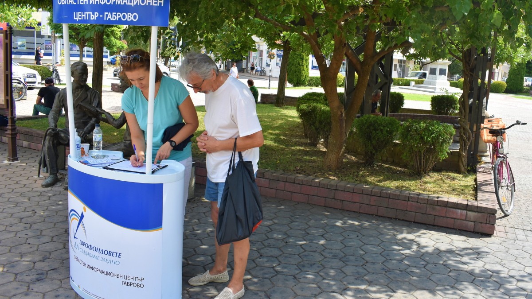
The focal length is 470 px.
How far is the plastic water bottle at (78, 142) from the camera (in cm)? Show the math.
Opposite edges: (75, 129), (77, 158)
Physical span ≈ 24.9 cm
Span in the image = √((77 − 75)² + (158 − 129)²) = 29 px
Distance = focal length × physical span / span in the image = 470 × 24.9 / 29 = 403.6 cm
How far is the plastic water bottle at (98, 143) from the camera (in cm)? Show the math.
Opposite edges: (95, 124), (98, 158)
Physical span ≈ 30.7 cm
Span in the image = √((98 − 95)² + (158 − 124)²) = 34 px
Distance = focal length × physical span / span in the image = 470 × 30.7 / 34 = 424.4 cm
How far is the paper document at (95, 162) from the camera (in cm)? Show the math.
Opposite edges: (79, 160), (115, 162)
Physical span ≈ 26.7 cm
Span in the image = √((115 − 79)² + (162 − 160)²) = 36 px
Distance = focal length × physical span / span in the image = 470 × 26.7 / 36 = 348.6 cm
